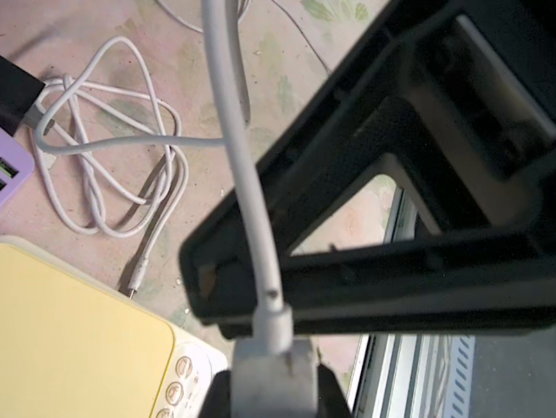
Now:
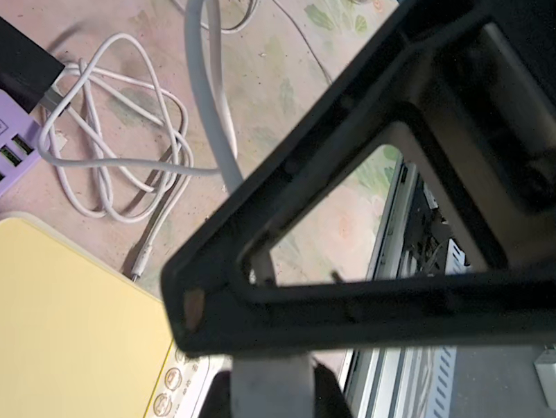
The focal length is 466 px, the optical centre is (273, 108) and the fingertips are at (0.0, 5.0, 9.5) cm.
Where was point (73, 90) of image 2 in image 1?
[57, 107]
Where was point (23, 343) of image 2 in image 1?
[15, 369]
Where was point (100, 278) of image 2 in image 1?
[93, 297]
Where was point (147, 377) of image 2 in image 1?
[147, 393]
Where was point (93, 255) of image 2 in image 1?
[87, 274]
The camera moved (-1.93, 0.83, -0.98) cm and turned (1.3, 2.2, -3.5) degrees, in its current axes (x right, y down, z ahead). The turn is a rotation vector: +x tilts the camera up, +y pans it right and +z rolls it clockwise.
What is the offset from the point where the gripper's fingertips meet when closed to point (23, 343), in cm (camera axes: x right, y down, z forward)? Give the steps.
Match in image 1: (15, 369)
Lens distortion: small
Without the rotation = (15, 369) rotated by (-1.3, -2.2, 3.5) degrees = (-29, 372)
Disparity in x = -29 − 23 = -52 px
Pixels from centre = -29 − 273 = -302 px
Depth = (focal length × move right − pixels from centre × move ahead) / disparity = (466 × (-1.93) − (-302) × (-0.98)) / (-52) = (-899.38 − 295.96) / (-52) = -1195.34 / (-52) = 23.0 cm
Right of the camera ≈ -12.2 cm
Down from the camera ≈ 10.8 cm
Offset = (right, down, depth) − fingertips = (-12.2, 10.8, 23.0) − (0.0, 5.0, 9.5) = (-12.2, 5.8, 13.5) cm
Between the fingers? no
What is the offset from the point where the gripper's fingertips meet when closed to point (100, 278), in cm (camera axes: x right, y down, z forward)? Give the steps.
Match in image 1: (93, 297)
Lens distortion: small
Without the rotation = (93, 297) rotated by (-1.3, -2.2, 3.5) degrees = (58, 300)
Disparity in x = 58 − 100 = -42 px
Pixels from centre = 58 − 273 = -215 px
Depth = (focal length × move right − pixels from centre × move ahead) / disparity = (466 × (-1.93) − (-215) × (-0.98)) / (-42) = (-899.38 − 210.7) / (-42) = -1110.08 / (-42) = 26.4 cm
Right of the camera ≈ -9.8 cm
Down from the camera ≈ 8.9 cm
Offset = (right, down, depth) − fingertips = (-9.8, 8.9, 26.4) − (0.0, 5.0, 9.5) = (-9.8, 3.9, 16.9) cm
Between the fingers? no
